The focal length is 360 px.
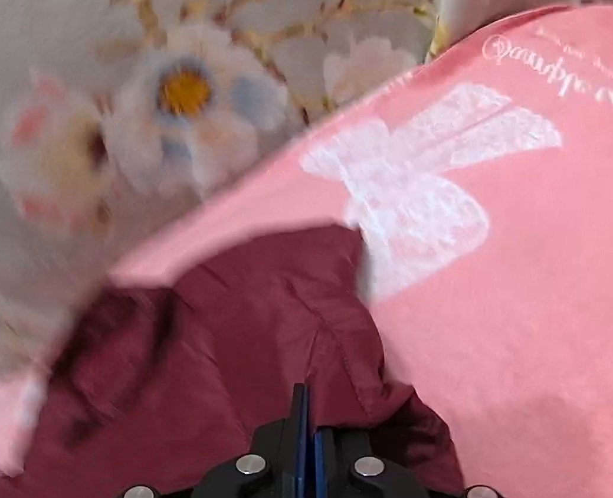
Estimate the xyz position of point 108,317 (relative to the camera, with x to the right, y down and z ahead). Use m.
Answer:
(-0.215, 0.068, 0.347)

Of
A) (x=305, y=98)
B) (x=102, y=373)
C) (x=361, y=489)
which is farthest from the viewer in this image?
(x=305, y=98)

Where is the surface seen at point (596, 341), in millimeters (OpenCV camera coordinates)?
(129, 36, 119)

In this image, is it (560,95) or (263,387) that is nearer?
(263,387)

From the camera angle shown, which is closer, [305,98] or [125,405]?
[125,405]

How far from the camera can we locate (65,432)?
0.921 ft

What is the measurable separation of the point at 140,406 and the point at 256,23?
1.333 ft

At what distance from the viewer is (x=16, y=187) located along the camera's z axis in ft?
1.122

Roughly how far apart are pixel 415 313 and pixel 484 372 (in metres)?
0.056

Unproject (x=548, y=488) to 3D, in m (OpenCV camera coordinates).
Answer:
(0.092, 0.086, 0.090)

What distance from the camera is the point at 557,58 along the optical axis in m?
0.299

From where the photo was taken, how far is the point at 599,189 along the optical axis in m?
0.172

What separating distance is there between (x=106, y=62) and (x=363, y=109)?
0.310 m

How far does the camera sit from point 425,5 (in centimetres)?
37.0

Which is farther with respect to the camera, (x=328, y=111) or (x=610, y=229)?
(x=328, y=111)

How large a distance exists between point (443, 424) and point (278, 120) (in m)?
0.404

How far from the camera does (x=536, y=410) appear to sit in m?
0.117

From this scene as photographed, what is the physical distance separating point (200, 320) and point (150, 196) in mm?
247

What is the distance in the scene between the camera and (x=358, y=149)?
0.373m

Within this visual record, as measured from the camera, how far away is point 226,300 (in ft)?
0.842

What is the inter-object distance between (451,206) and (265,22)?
0.299 meters

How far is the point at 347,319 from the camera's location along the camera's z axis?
182mm

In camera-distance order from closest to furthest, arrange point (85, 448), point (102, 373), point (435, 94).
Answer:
point (85, 448)
point (102, 373)
point (435, 94)
